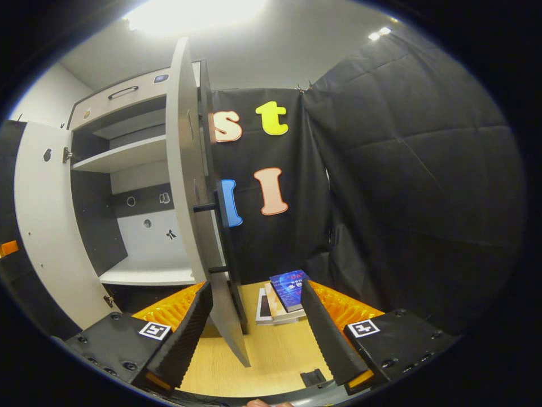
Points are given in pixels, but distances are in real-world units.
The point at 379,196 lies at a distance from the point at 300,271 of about 53.8 centimetres.
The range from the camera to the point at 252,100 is 97.5 centimetres.
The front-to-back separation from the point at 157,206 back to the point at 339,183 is 27.3 centimetres.
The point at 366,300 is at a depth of 77.6 centimetres.
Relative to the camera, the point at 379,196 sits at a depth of 66.8 centimetres.
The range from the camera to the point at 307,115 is 103.6 centimetres.
